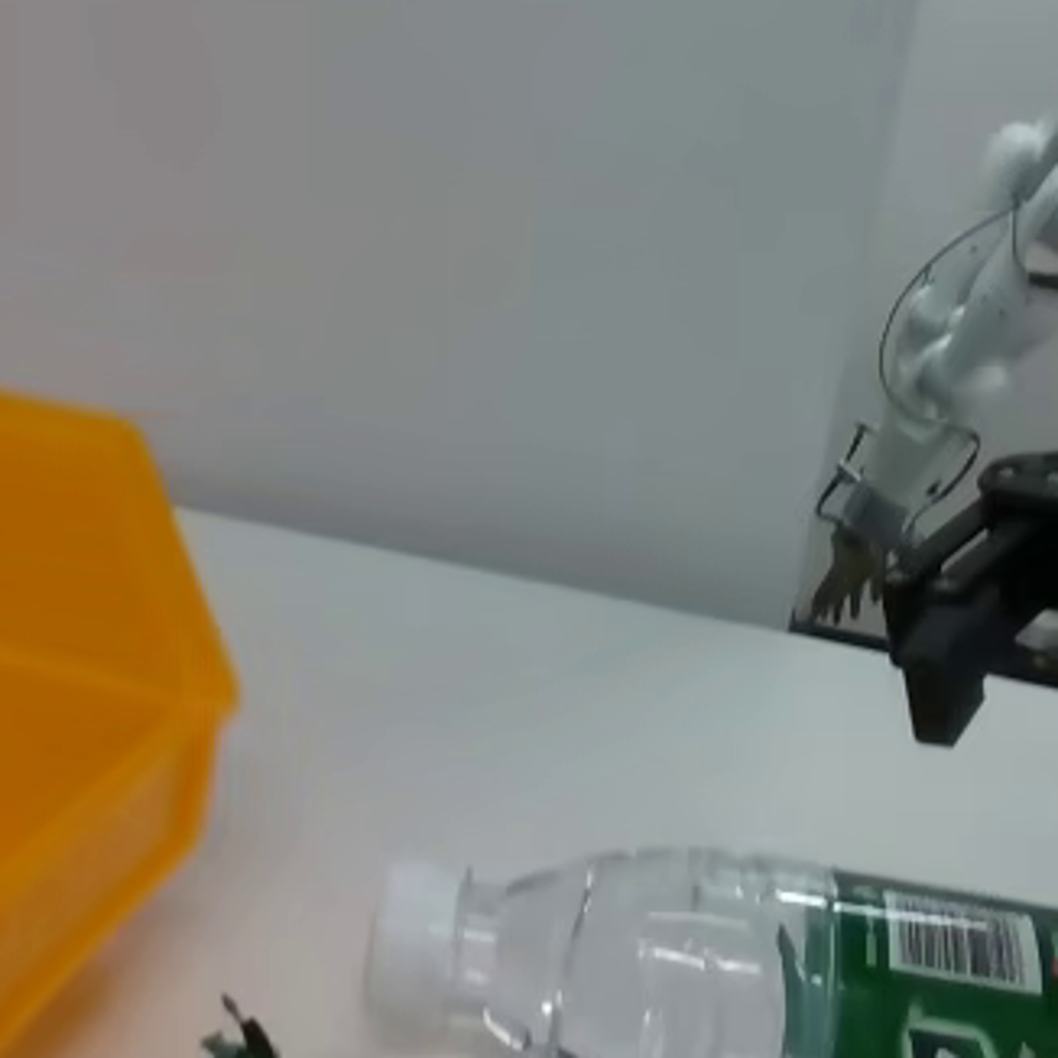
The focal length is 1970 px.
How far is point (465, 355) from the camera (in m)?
0.794
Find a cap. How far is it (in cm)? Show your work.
Location: (413, 952)
Opposite edges: (402, 1033), (425, 866)
Span in pixels = √((425 − 402)² + (1033 − 866)²) = 169 px
True span ≈ 3.9 cm
Distance = focal length × true span / span in pixels = 1970 × 3.9 / 169 = 45.5 cm
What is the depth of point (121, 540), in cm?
46.2
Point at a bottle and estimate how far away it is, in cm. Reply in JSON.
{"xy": [696, 997], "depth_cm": 42.1}
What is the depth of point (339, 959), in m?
0.480
